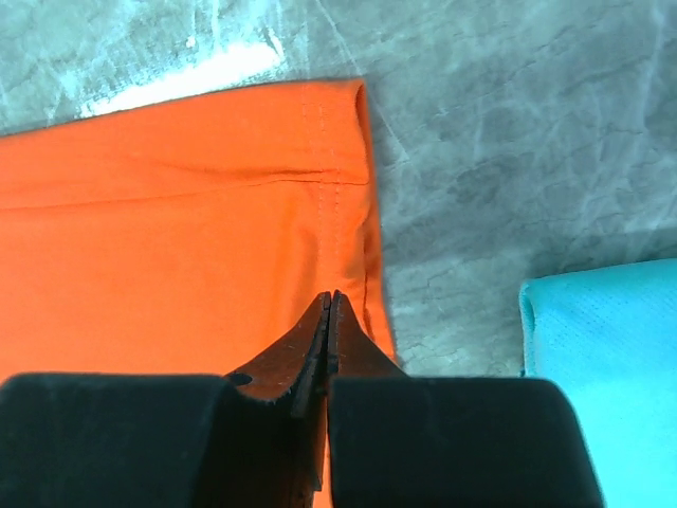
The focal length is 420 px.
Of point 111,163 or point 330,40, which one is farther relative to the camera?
point 111,163

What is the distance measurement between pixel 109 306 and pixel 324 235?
0.109 metres

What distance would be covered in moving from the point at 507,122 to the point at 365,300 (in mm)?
82

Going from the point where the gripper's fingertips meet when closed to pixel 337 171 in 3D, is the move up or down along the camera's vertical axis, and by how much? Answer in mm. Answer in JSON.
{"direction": "up", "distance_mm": 45}

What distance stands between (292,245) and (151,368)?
10.5 centimetres

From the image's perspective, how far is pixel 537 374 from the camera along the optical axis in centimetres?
14.7

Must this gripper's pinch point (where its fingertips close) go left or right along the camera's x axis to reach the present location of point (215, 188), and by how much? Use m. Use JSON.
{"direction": "left", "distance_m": 0.042}

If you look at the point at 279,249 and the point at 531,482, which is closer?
the point at 531,482

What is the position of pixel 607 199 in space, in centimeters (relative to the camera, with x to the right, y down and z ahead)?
(8.7, -1.8, 13.8)

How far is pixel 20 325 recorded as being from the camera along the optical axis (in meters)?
0.200

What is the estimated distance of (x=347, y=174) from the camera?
139mm

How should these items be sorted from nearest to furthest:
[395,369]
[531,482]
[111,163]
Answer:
[531,482]
[395,369]
[111,163]

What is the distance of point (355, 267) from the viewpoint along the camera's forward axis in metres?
0.155

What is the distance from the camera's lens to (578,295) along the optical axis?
136 millimetres

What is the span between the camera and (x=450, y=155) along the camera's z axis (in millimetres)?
137

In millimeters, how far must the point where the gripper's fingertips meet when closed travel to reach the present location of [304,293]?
18

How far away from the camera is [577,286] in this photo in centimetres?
13.7

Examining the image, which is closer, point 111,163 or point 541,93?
point 541,93

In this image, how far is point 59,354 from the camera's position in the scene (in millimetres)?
206

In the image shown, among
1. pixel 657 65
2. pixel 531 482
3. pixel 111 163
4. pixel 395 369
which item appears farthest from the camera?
pixel 111 163

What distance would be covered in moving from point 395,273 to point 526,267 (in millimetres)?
49

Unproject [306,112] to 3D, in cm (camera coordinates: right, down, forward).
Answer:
(-1.3, -4.4, 13.1)

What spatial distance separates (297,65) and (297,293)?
0.270 ft

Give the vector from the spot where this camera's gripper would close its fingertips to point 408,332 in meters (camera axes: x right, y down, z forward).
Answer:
(0.031, 0.016, 0.027)

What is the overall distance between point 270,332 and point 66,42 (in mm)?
126

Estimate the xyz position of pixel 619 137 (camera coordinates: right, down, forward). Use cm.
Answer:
(8.5, -3.6, 12.8)

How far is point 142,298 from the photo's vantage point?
18.1 centimetres
